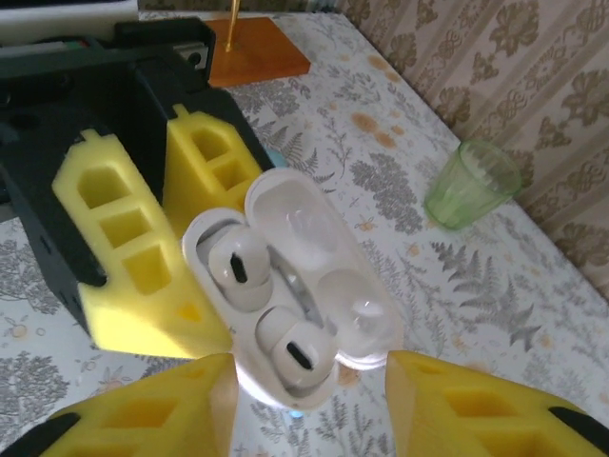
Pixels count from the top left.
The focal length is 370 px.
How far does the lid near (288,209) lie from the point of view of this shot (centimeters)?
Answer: 10.1 cm or so.
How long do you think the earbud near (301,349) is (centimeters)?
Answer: 2.3 cm.
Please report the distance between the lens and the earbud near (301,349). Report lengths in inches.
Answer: 3.7 in, roughly.
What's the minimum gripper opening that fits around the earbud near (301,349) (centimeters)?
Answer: About 1.5 cm.
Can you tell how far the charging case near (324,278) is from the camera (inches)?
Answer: That's 3.9 in.
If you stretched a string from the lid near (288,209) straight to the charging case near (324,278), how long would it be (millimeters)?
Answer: About 21 mm, straight-line.
